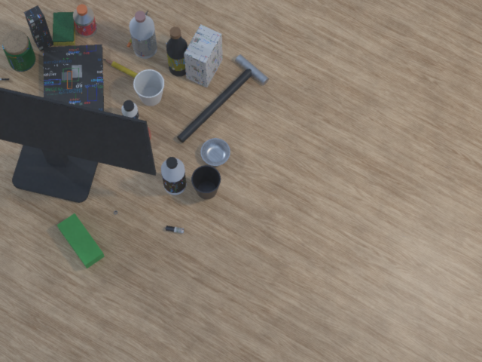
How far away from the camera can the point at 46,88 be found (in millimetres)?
3561

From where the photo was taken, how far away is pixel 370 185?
3.482 meters

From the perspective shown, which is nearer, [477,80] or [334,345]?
[334,345]

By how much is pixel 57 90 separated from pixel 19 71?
131 mm

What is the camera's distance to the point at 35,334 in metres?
3.340

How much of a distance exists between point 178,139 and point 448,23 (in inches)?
34.10

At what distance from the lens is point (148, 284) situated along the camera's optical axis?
3.386 meters

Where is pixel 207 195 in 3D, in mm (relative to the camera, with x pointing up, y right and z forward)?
(-40, -92, 3414)

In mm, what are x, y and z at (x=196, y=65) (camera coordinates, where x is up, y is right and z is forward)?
(320, -125, 3471)

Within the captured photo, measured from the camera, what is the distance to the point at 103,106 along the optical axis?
3.560m

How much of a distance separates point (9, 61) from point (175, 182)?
0.618 m

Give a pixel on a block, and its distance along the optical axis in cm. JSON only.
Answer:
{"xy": [80, 240], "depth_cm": 338.9}

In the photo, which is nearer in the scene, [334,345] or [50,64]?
[334,345]

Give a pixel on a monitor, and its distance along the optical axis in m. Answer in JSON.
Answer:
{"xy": [69, 144], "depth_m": 3.265}

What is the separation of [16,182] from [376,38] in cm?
111.6

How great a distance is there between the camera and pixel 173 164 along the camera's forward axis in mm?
3314

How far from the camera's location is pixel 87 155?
331.5 cm

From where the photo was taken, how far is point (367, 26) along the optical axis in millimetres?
3646

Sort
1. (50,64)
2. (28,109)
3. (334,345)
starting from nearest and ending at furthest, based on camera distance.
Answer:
(28,109) < (334,345) < (50,64)
